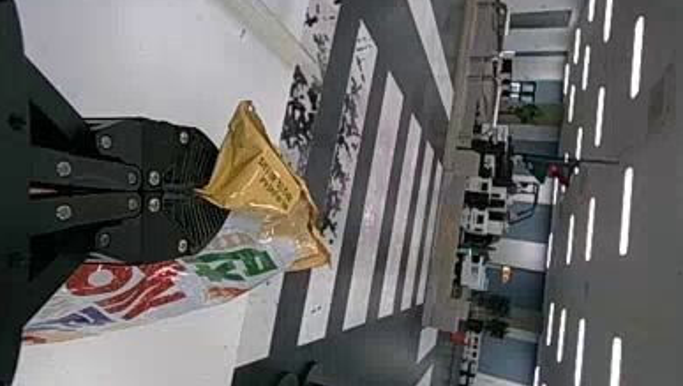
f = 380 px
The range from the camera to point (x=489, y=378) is 13000 mm.
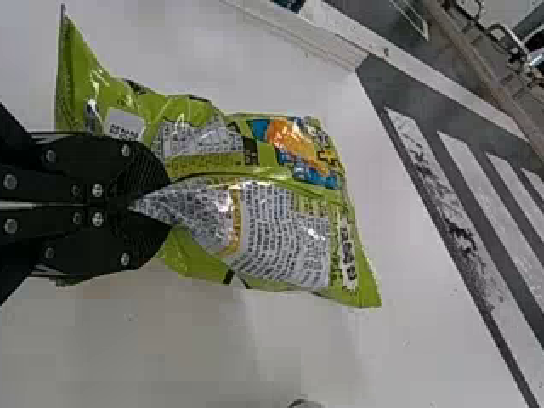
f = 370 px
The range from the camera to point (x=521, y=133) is 5568 mm.
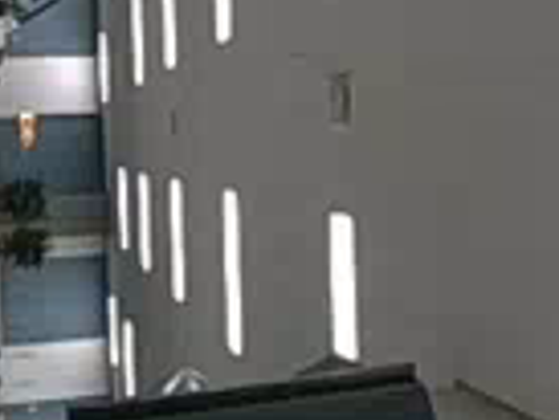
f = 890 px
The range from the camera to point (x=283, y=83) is 5403 mm.
